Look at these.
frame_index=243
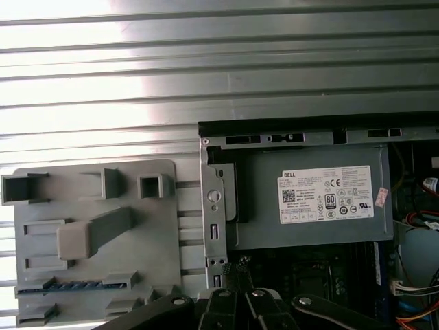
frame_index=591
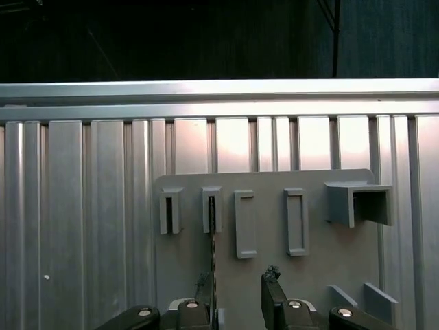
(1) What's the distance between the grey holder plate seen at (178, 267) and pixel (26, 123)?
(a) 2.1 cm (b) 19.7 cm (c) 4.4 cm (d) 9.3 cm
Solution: (b)
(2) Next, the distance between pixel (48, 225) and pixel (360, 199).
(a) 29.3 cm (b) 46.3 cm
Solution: (a)
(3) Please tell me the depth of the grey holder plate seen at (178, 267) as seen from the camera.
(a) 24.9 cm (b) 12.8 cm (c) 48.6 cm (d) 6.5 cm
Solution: (a)
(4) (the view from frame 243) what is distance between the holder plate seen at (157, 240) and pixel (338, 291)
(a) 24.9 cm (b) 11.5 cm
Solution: (a)
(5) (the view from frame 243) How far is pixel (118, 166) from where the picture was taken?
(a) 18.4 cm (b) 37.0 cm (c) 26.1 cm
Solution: (b)
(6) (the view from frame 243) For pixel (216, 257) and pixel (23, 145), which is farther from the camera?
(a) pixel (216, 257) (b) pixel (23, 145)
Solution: (b)
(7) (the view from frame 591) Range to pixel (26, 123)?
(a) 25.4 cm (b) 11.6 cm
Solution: (a)
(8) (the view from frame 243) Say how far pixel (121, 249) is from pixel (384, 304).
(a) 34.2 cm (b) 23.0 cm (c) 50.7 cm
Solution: (a)
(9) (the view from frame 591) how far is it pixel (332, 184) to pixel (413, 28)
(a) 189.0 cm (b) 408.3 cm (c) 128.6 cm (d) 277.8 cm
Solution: (c)
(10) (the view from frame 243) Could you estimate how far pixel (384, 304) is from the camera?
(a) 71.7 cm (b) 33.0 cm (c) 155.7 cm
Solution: (b)
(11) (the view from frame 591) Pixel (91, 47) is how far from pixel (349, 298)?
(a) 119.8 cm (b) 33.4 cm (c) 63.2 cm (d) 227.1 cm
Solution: (a)
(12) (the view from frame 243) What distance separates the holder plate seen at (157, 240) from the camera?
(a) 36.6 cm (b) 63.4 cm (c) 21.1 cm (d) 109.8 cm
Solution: (a)
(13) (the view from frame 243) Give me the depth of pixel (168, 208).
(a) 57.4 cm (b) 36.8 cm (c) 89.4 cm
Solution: (b)
